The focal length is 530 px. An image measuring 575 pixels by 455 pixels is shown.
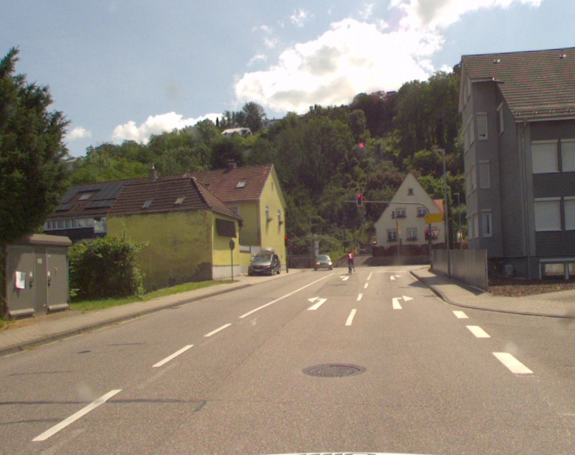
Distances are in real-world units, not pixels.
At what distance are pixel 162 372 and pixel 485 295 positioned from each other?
40.9 ft

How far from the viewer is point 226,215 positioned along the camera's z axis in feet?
120

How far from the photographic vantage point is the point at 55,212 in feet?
47.9

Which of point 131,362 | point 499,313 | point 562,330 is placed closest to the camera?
point 131,362

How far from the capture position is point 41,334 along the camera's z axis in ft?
38.0

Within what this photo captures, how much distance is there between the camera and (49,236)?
1580 cm

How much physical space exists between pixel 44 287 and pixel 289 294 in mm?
9250

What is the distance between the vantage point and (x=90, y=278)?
19748 millimetres

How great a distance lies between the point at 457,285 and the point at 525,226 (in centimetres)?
522

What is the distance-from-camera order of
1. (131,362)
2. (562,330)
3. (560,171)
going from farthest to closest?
(560,171) > (562,330) > (131,362)

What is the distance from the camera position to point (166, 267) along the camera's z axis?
3579cm

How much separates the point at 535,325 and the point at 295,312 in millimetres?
6277

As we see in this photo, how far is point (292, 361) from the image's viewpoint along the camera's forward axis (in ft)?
24.9

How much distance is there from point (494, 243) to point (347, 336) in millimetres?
20984

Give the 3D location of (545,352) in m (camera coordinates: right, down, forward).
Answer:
(3.90, 1.86, 7.60)

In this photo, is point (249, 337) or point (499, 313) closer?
point (249, 337)

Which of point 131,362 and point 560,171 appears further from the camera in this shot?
point 560,171

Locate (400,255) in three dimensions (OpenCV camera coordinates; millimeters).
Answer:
(13775, 3448, 62606)

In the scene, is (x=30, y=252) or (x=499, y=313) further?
(x=30, y=252)

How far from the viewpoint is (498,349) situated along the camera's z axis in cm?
794

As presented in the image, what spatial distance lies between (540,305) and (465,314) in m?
2.64

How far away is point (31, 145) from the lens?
1283cm

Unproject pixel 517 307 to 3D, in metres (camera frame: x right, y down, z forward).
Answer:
(6.11, 2.09, 13.41)
